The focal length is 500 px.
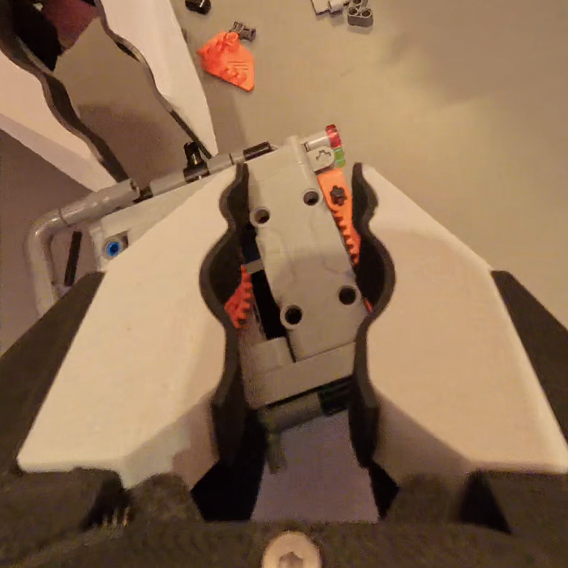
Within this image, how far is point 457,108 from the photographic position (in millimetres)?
255

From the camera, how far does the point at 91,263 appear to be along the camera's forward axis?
286 mm

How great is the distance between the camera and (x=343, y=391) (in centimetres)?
14.0

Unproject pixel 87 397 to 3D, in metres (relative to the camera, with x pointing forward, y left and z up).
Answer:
(0.074, 0.027, -0.015)

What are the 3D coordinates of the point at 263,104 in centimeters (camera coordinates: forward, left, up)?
(28.4, 1.2, 10.7)

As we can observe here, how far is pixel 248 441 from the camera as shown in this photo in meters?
0.15

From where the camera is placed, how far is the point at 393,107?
0.866 ft

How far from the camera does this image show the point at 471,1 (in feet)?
0.88

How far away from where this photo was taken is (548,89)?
245mm

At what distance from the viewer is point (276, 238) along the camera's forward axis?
0.487 feet

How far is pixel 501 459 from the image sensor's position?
0.07m
